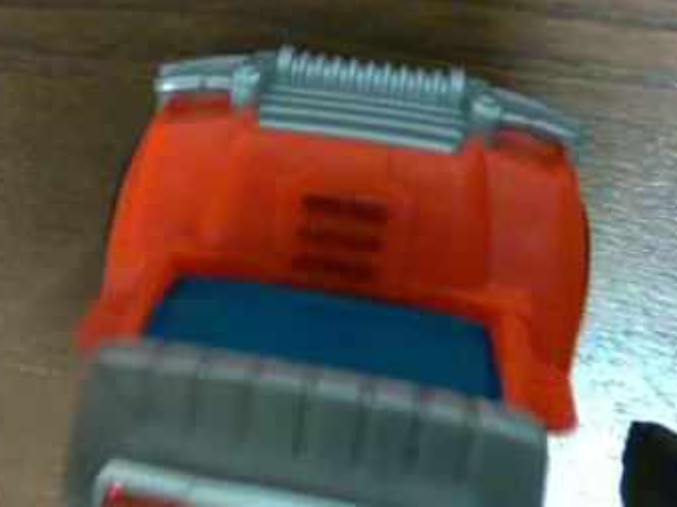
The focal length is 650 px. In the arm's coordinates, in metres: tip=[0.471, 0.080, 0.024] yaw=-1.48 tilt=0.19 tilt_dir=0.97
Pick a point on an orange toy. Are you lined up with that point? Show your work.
Orange toy: at (426, 226)
Going straight down, the gripper lands at: (309, 360)
Gap right in the picture ~ 0.017 m
Gap up in the picture ~ 0.042 m
Picture right, in the arm's axes = (cos(yaw), sin(yaw)) = (cos(-1.48), sin(-1.48)) = (0.091, -0.996)
Picture up, in the arm's axes = (-sin(yaw), cos(yaw)) = (0.996, 0.091)
Move = gap right * picture right + gap up * picture up = 0.017 * (0.091, -0.996) + 0.042 * (0.996, 0.091) = (0.043, -0.013) m
Goal = tip + move = (0.471, 0.080) + (0.043, -0.013) = (0.514, 0.067) m
Length of the move = sqrt(0.043**2 + (-0.013)**2) = 0.045 m
Lined up (within 0.02 m)? 0.045 >= 0.02, so no
